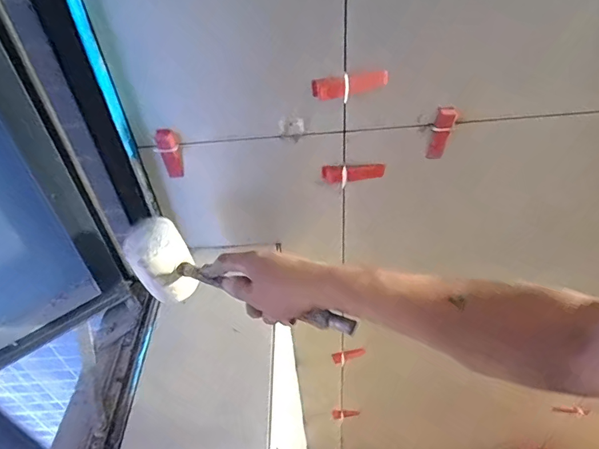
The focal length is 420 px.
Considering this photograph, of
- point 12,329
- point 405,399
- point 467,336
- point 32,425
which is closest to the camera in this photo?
point 467,336

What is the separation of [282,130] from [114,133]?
212 mm

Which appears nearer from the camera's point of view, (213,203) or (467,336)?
(467,336)

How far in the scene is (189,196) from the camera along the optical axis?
0.618 m

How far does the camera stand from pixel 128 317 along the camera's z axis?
603mm

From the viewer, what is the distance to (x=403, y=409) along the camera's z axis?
55.60 inches

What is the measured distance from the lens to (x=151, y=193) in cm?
60.4

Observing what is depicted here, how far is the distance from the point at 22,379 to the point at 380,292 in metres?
0.996

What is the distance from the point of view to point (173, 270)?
50.7 cm

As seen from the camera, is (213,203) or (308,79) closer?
(308,79)

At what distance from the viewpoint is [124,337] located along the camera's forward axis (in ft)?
1.895

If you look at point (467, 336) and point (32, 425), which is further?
point (32, 425)

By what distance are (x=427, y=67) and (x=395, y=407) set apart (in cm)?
120.1

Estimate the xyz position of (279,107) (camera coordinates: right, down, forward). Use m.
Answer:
(-0.026, -0.148, 0.533)

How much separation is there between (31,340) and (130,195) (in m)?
0.239

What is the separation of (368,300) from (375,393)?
45.78 inches

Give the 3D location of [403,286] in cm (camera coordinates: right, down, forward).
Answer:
(9.6, 5.7, 38.7)

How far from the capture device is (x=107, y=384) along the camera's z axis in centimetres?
52.6

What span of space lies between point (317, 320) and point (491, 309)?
0.161 meters

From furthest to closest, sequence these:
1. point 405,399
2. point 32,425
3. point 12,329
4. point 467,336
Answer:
point 405,399
point 32,425
point 12,329
point 467,336

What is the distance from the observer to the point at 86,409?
508mm

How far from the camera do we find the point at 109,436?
47.0 cm

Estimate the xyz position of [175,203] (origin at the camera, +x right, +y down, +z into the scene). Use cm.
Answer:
(-18.7, -3.1, 62.3)
